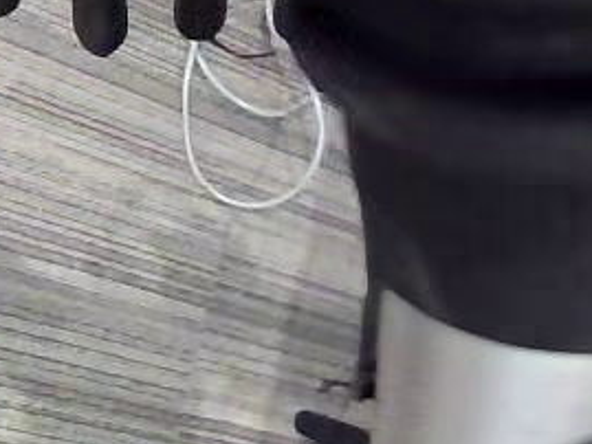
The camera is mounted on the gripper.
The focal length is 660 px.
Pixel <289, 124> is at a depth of 686 mm.
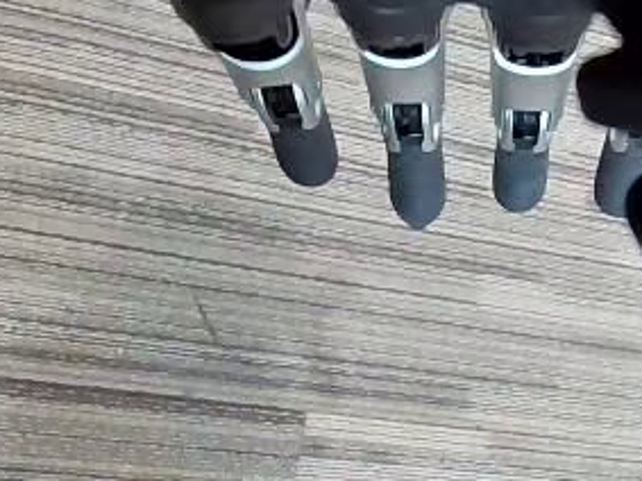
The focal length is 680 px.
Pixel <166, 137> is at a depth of 577 mm.
